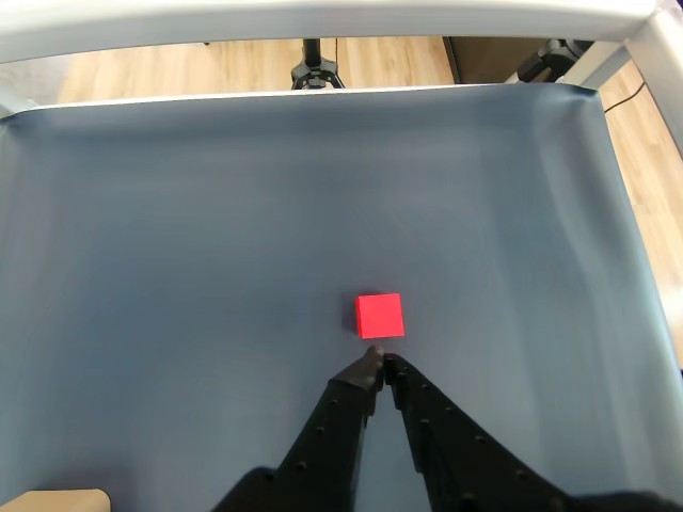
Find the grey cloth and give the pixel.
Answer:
(160, 277)

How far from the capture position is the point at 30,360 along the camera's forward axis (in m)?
0.163

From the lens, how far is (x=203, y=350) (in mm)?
169

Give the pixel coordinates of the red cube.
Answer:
(380, 315)
